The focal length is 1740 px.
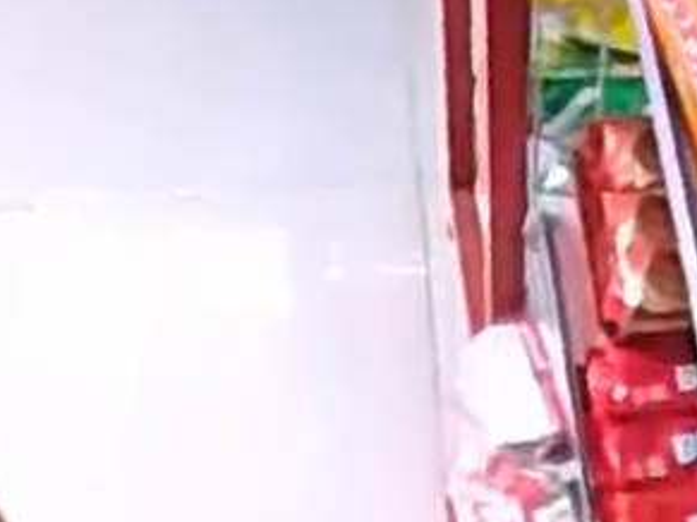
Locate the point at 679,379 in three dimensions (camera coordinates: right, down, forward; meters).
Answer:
(0.179, 0.064, 0.937)

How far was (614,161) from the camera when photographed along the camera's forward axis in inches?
39.95

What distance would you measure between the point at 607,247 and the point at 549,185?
0.220m

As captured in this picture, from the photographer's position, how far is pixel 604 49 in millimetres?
1233

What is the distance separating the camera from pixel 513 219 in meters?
1.163

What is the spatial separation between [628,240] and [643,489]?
161 mm

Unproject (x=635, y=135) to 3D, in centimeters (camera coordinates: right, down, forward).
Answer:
(16.7, -7.3, 100.7)

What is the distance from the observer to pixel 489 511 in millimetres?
1143

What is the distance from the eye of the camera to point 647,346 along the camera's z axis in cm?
95.3

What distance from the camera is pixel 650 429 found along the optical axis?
92.9 cm

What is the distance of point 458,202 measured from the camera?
1673mm

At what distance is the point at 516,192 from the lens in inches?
45.07

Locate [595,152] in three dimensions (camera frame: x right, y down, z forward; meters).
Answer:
(0.146, -0.064, 1.028)

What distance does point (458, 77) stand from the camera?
151.5cm

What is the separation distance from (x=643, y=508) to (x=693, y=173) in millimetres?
348
